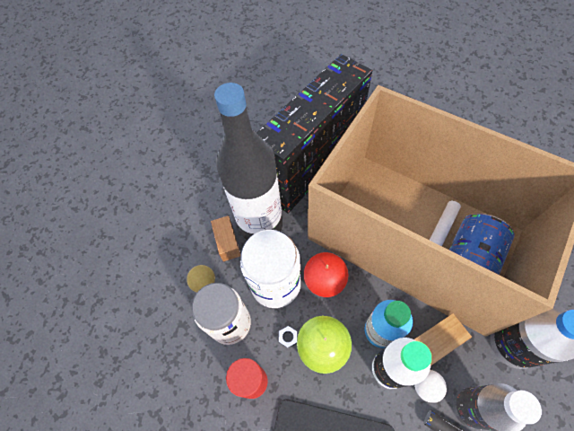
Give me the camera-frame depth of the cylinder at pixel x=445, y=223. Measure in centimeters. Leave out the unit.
61.3
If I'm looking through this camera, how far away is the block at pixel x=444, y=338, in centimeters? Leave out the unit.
53.0
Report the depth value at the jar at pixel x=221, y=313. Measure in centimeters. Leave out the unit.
47.2
